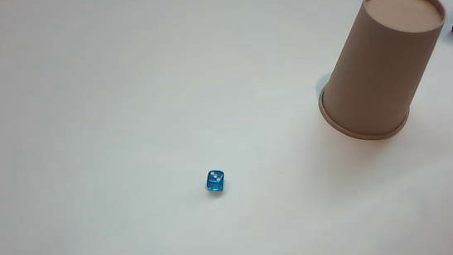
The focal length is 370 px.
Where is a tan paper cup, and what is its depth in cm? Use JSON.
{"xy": [368, 94], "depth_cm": 27.3}
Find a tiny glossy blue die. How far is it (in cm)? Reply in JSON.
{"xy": [214, 177], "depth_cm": 26.4}
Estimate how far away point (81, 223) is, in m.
0.26
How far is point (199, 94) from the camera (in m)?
0.33
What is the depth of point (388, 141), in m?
0.30
